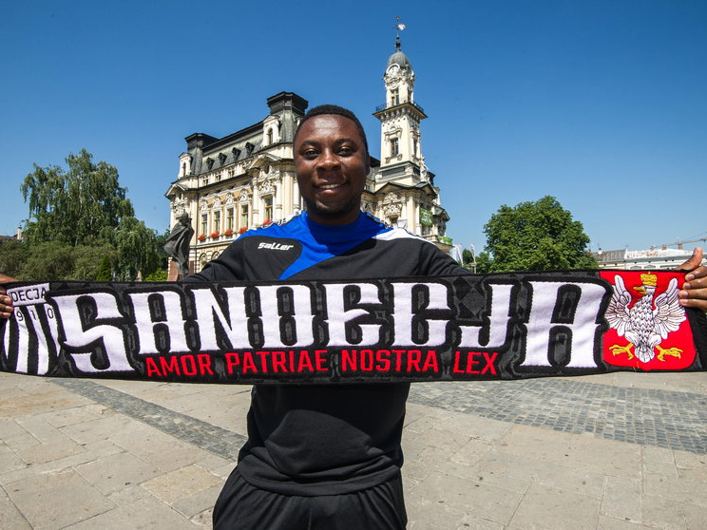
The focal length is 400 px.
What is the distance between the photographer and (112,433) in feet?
16.0

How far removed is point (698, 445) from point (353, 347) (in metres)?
4.93

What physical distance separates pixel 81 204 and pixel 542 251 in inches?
1486

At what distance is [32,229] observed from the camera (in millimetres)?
30236

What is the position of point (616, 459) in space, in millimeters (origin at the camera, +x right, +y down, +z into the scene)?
(2697, 1993, 4039)

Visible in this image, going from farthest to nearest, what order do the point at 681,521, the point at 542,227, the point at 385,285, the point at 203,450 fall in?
1. the point at 542,227
2. the point at 203,450
3. the point at 681,521
4. the point at 385,285

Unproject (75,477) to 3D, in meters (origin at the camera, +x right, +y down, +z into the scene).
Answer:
(-2.56, 1.96, 3.70)

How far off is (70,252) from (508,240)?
3556cm

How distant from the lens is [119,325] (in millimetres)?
1923

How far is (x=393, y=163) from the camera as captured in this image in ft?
134

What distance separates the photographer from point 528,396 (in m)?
6.64

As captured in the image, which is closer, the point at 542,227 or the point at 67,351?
the point at 67,351

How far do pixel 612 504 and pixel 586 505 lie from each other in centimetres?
21

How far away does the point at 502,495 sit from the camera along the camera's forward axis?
3.37m

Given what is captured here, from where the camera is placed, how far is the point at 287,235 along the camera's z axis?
6.05 feet

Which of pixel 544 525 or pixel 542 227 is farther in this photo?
pixel 542 227

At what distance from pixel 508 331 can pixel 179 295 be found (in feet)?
4.97

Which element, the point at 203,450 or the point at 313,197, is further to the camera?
the point at 203,450

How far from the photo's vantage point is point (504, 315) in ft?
5.82

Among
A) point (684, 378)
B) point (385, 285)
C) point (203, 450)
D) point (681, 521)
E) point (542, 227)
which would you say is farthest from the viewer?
point (542, 227)

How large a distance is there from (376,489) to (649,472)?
373 cm

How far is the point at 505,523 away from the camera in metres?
2.97

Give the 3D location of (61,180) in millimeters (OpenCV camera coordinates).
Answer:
(-22662, -6533, 31199)
